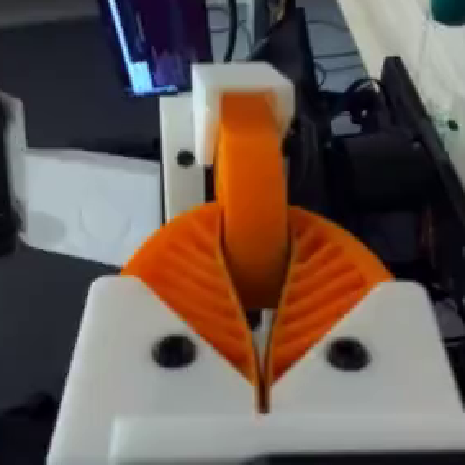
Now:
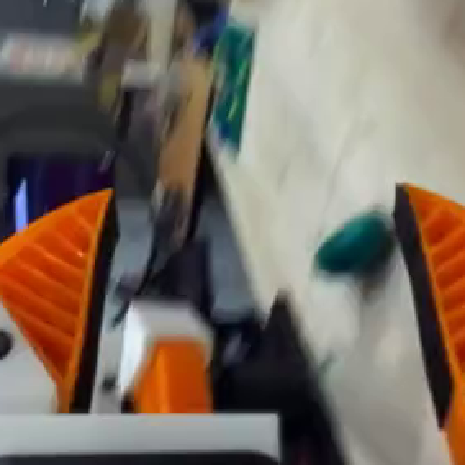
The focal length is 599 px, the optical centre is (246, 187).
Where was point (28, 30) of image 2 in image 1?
out of view
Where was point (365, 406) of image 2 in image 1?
out of view
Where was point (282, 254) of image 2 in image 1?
[389, 15]
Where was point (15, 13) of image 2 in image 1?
out of view
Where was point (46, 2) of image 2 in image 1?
out of view
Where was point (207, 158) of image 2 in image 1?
out of view
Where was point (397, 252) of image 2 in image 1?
out of view
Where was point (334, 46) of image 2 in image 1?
out of view
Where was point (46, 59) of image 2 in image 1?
out of view
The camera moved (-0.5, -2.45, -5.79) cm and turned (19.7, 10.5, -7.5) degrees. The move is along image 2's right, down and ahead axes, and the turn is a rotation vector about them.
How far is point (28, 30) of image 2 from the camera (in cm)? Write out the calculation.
Match in image 1: out of view, so can't triangulate
Depth ≈ 389.3 cm
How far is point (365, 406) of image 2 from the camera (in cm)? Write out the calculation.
Match in image 1: out of view, so can't triangulate
Depth ≈ 43.0 cm
